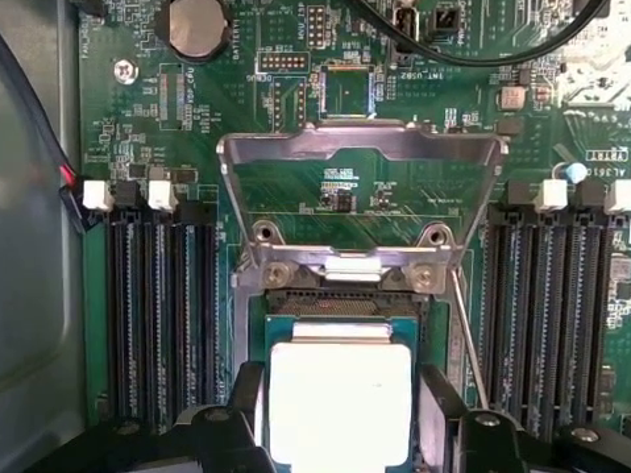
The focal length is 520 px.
distance camera to the spot at x=200, y=265: 17.3 cm.
closest between the spot at x=602, y=63 and the cpu @ x=341, y=415: The cpu @ x=341, y=415.
lens-to-spot at x=241, y=456 distance: 9.1 cm.
measured distance the spot at x=0, y=266 to the cpu @ x=341, y=415: 10.2 cm.
